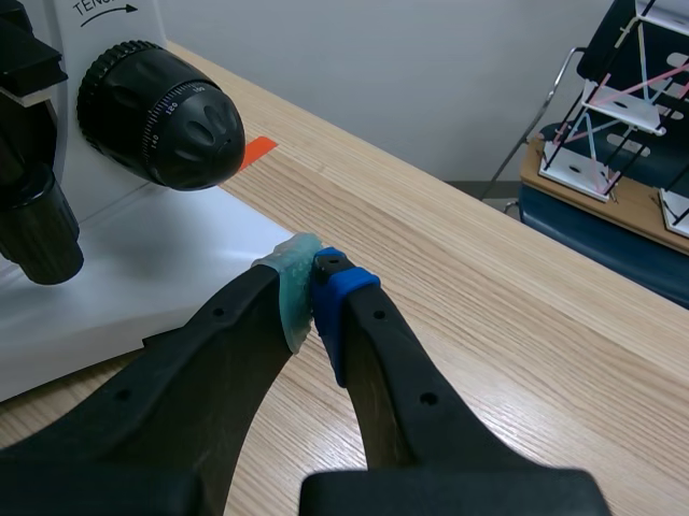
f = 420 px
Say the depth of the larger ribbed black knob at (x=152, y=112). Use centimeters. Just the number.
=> 16.4
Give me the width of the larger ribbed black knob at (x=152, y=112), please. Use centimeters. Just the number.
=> 7.0
